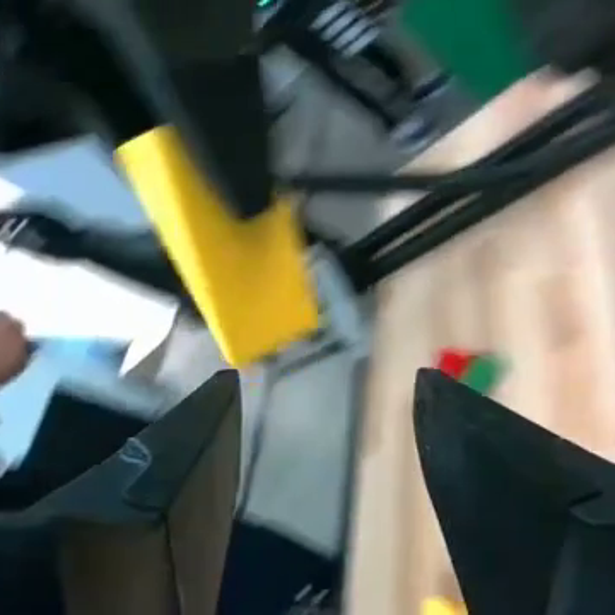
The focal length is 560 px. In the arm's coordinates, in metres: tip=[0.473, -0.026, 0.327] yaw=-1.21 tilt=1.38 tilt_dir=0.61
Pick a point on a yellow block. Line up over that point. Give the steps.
Yellow block: pixel (240, 257)
Spot straight below the gripper: right of the image
Error right in the image ~ -0.009 m
Error up in the image ~ 0.040 m
Image right, in the arm's axes = (cos(yaw), sin(yaw)) = (cos(-1.21), sin(-1.21)) = (0.353, -0.936)
Image up, in the arm's axes = (-sin(yaw), cos(yaw)) = (0.936, 0.353)
Move = error right * image right + error up * image up = -0.009 * (0.353, -0.936) + 0.040 * (0.936, 0.353) = (0.034, 0.023) m
Target = tip + move = (0.473, -0.026) + (0.034, 0.023) = (0.507, -0.003) m
Length of the move = sqrt(0.034**2 + 0.023**2) = 0.041 m
Already lined up (within 0.02 m)? 0.041 >= 0.02, so no
